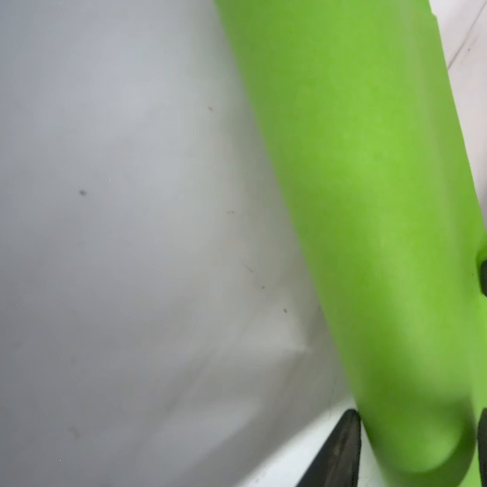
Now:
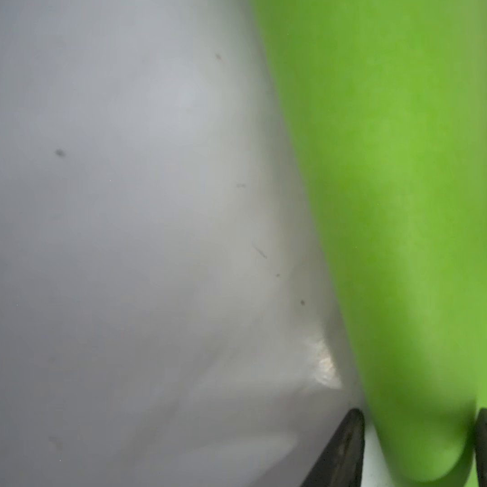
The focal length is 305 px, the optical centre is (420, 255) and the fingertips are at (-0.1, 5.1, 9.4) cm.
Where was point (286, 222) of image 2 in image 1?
[269, 242]
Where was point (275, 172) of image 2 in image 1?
[258, 201]
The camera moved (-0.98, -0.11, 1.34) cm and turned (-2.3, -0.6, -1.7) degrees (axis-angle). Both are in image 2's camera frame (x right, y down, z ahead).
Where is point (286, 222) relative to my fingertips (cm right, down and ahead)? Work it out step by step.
In image 1: (269, 242)
Lens distortion: small
Without the rotation = (269, 242) rotated by (2.3, 0.6, 1.7) degrees = (273, 225)
Parallax in x = 273 − 286 = -13 px
Pixels from centre = 273 − 420 = -147 px
Depth = (focal length × move right − pixels from centre × move ahead) ÷ parallax = (305 × (-0.98) − (-147) × 1.34) ÷ (-13) = (-298.9 − (-196.98)) ÷ (-13) = -101.92 ÷ (-13) = 7.8 cm
Right of the camera = (x − centre x) × depth ÷ focal length = (286 − 420) × 7.8 ÷ 305 = -3.4 cm
Down from the camera = (y − centre y) × depth ÷ focal length = (222 − 255) × 7.8 ÷ 305 = -0.8 cm
From the fingertips = (right, down, depth) − fingertips = (-3.4, -0.8, 7.8) − (-0.1, 5.1, 9.4) = (-3.3, -5.9, -1.6) cm
If I closed now, would that point be between the fingertips? no
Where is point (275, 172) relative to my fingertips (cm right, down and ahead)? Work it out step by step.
In image 1: (258, 201)
Lens distortion: small, but non-square pixels can throw off triangulation
Depth ≈ 7.5 cm
Right of the camera ≈ -3.6 cm
Down from the camera ≈ -1.9 cm
From the fingertips = (right, down, depth) − fingertips = (-3.6, -1.9, 7.5) − (-0.1, 5.1, 9.4) = (-3.5, -7.0, -1.9) cm
If I closed now, would that point be between the fingertips? no
